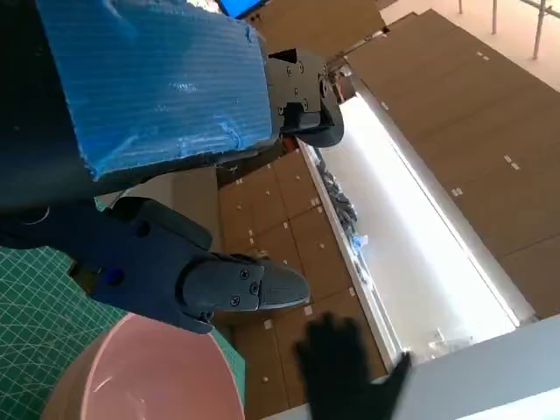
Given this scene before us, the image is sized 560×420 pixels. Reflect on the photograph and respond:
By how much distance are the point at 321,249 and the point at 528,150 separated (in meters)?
1.28

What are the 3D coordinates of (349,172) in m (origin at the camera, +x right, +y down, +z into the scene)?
(0.588, -0.328, 2.856)

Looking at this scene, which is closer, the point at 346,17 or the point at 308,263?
the point at 308,263

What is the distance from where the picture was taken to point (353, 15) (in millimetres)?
3499

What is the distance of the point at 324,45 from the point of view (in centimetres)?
356.9

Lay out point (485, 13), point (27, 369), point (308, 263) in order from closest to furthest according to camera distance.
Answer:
1. point (27, 369)
2. point (308, 263)
3. point (485, 13)

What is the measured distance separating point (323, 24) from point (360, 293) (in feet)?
9.76

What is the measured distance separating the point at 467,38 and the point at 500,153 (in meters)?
1.34

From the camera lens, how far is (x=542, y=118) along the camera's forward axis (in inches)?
77.26

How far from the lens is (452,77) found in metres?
2.52

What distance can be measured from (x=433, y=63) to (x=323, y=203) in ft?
4.96

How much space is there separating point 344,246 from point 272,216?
1.986 feet

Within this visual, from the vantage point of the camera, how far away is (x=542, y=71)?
2.54m

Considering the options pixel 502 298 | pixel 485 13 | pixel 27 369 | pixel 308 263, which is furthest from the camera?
pixel 485 13

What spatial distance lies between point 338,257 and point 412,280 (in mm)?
470

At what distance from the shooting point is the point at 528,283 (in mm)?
1484

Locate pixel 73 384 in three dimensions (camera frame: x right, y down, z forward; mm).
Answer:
(-138, 116, 228)

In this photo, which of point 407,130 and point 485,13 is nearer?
point 407,130

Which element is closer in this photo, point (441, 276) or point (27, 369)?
point (27, 369)

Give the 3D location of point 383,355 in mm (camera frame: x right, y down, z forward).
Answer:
(496, 679, 1614)

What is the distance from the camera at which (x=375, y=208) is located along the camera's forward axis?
251.4 cm

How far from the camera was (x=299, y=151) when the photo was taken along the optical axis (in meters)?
2.78

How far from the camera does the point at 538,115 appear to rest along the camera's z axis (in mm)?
1987
